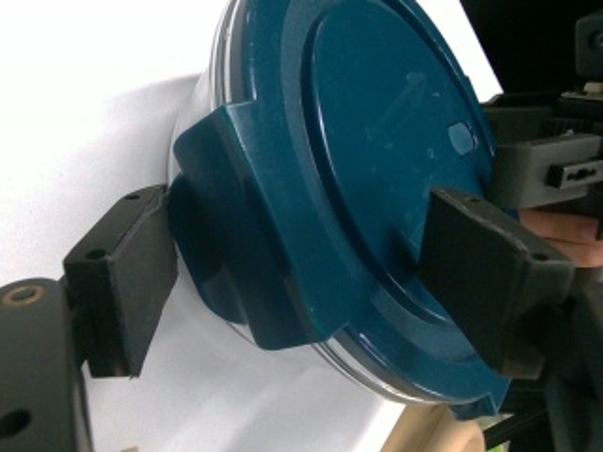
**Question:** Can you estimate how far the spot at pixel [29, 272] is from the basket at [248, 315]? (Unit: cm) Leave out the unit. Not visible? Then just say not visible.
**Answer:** not visible

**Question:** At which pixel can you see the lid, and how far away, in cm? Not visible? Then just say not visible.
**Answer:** [362, 142], 9.8 cm

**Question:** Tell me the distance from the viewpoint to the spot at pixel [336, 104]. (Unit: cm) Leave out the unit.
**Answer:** 9.4

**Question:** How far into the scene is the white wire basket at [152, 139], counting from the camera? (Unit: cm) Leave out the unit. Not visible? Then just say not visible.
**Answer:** not visible

